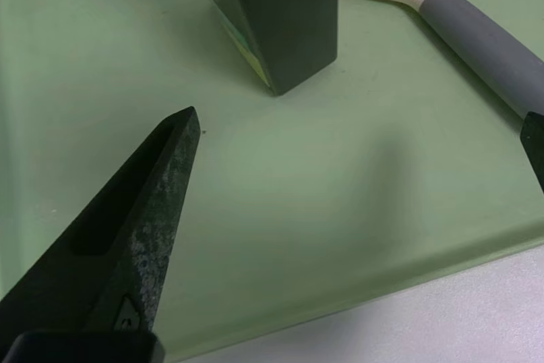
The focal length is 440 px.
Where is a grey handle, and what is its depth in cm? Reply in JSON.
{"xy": [513, 71], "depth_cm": 18.1}
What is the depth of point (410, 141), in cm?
19.2
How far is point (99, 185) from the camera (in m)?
0.19
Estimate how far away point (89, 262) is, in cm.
7.2
